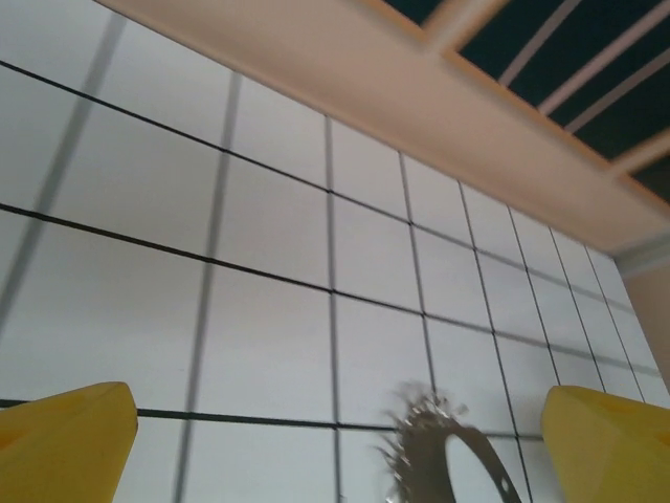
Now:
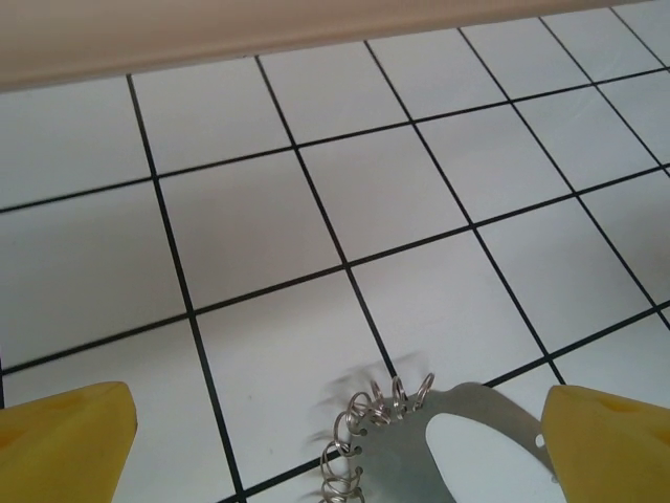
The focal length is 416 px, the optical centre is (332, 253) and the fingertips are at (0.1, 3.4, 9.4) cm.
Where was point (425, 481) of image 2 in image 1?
[440, 475]
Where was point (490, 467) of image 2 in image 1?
[475, 487]
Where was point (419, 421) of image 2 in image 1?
[443, 433]
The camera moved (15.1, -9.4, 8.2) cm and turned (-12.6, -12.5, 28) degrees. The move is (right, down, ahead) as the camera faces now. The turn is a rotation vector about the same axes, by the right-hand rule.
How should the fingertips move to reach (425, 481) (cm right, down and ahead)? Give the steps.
Same point in image 1: (440, 475)
Lens distortion: small
Corrected for the turn = (440, 475) rotated by (12.6, 12.5, -28) degrees = (605, 290)
Parallax in y = 290 − 481 = -191 px
Pixels from centre = 290 − 253 = 37 px
Depth = (focal length × move down − pixels from centre × move ahead) ÷ parallax = (416 × (-9.4) − 37 × 8.2) ÷ (-191) = (-3910.4 − 303.4) ÷ (-191) = -4213.8 ÷ (-191) = 22.1 cm
Right of the camera ≈ 5.0 cm
Down from the camera ≈ 12.3 cm
Offset = (right, down, depth) − fingertips = (5.0, 12.3, 22.1) − (0.1, 3.4, 9.4) = (4.9, 8.9, 12.7) cm
Between the fingers? no
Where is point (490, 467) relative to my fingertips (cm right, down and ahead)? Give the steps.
Same point in image 1: (475, 487)
Lens distortion: small
Corrected for the turn = (475, 487) rotated by (12.6, 12.5, -28) degrees = (648, 285)
Parallax in y = 285 − 467 = -182 px
Pixels from centre = 285 − 253 = 32 px
Depth = (focal length × move down − pixels from centre × move ahead) ÷ parallax = (416 × (-9.4) − 32 × 8.2) ÷ (-182) = (-3910.4 − 262.4) ÷ (-182) = -4172.8 ÷ (-182) = 22.9 cm
Right of the camera ≈ 8.8 cm
Down from the camera ≈ 11.9 cm
Offset = (right, down, depth) − fingertips = (8.8, 11.9, 22.9) − (0.1, 3.4, 9.4) = (8.7, 8.5, 13.5) cm
Between the fingers? no
